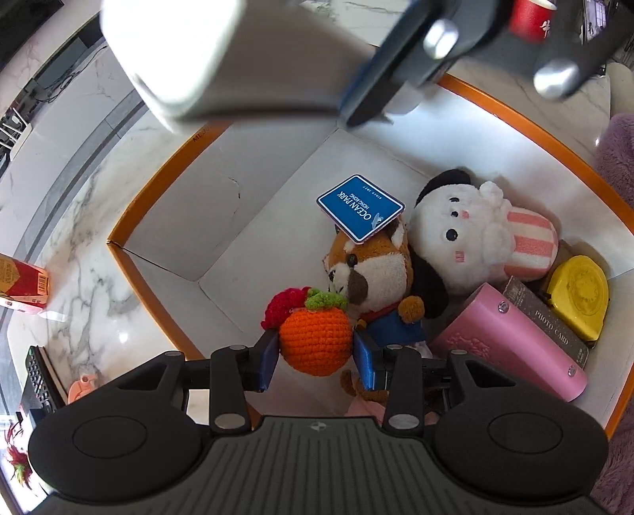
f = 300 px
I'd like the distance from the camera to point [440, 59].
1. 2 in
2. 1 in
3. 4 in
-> 1
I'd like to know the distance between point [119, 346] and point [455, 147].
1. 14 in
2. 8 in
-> 1
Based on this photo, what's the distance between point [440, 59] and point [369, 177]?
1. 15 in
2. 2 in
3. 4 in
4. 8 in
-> 4
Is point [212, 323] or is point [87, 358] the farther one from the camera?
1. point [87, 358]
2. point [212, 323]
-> 1
